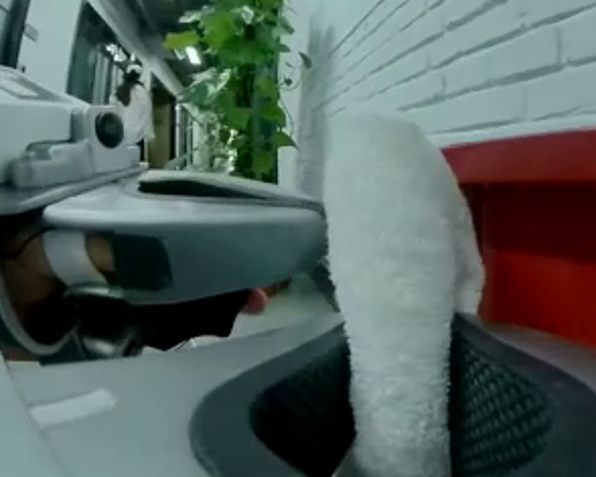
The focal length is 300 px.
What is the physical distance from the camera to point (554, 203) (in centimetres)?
9.0

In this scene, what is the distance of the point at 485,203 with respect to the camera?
0.131m

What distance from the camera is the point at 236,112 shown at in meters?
1.204

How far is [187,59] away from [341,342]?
666.3cm

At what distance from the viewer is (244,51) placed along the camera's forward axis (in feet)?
3.799

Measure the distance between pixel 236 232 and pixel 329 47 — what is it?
1247 mm

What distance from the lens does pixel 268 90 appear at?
4.281ft

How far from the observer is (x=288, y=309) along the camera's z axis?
1285 millimetres

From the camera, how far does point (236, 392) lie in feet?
0.222

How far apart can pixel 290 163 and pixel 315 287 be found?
0.928 meters

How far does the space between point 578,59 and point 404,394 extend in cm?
36.5

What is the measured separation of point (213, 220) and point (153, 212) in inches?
0.87

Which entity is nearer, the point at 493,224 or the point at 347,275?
the point at 347,275

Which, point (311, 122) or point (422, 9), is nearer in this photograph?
point (422, 9)

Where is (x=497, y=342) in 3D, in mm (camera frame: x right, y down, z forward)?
(54, 33, 76)

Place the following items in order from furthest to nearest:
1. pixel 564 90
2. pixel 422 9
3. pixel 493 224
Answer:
1. pixel 422 9
2. pixel 564 90
3. pixel 493 224

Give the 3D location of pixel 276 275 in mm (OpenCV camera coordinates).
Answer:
(-8, 13, 118)

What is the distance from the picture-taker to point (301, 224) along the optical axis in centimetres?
11.5

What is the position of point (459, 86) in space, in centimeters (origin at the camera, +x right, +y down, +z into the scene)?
(25.2, -24.6, 40.5)

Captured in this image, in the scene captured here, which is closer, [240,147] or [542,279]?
[542,279]

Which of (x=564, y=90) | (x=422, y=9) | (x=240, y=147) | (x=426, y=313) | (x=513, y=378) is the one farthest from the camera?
(x=240, y=147)

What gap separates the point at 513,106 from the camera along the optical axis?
303 millimetres

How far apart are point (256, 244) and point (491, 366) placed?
0.273 ft
